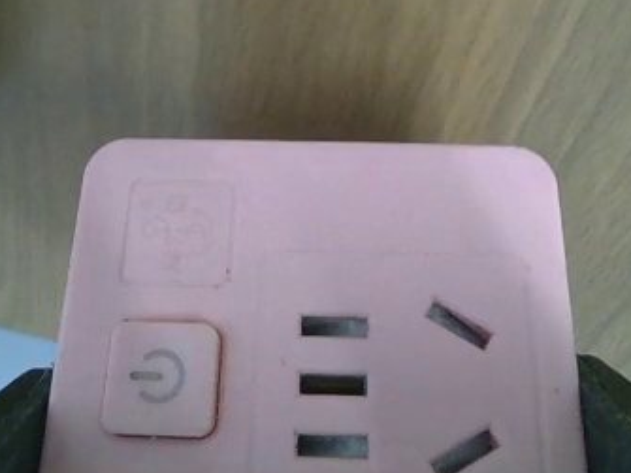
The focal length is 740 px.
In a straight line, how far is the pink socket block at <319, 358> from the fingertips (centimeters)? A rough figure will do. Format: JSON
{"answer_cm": 2}
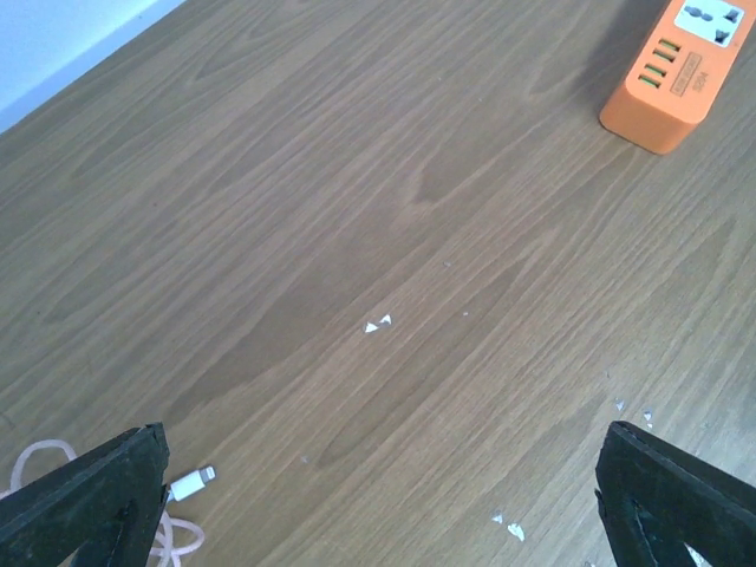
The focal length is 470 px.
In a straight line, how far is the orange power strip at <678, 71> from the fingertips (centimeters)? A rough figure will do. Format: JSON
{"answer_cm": 29}
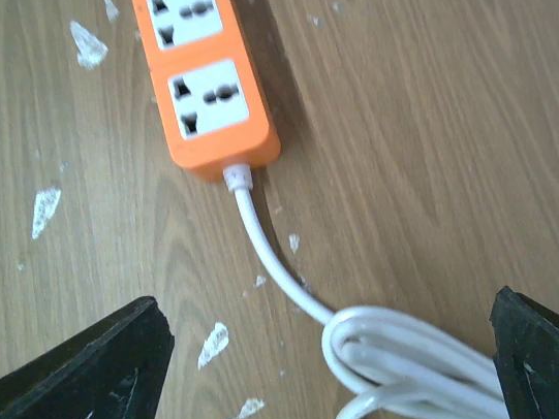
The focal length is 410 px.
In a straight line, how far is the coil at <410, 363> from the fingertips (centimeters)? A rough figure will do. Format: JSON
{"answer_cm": 10}
